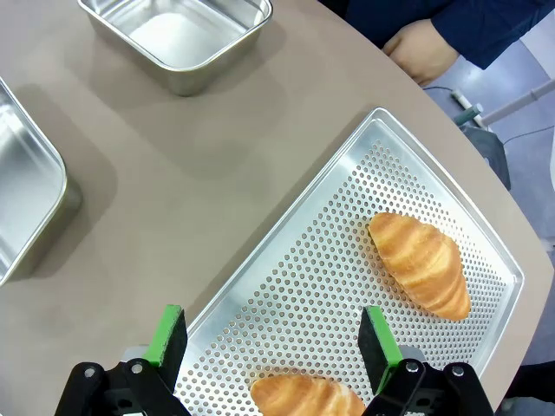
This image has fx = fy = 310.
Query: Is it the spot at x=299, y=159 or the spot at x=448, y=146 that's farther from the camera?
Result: the spot at x=448, y=146
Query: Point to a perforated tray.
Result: x=347, y=251
